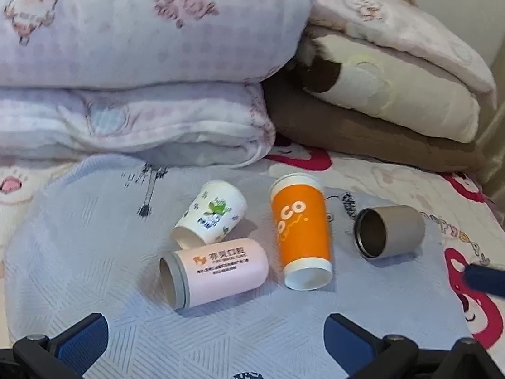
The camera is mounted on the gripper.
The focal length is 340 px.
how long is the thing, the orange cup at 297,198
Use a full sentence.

At full length, the orange cup at 297,198 measures close to 15 cm.

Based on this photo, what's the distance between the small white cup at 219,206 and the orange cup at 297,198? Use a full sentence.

A string stretched from the small white cup at 219,206 to the orange cup at 297,198 would measure 10 cm.

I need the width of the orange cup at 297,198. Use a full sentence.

To fit around the orange cup at 297,198, the fingers should spread 7 cm.

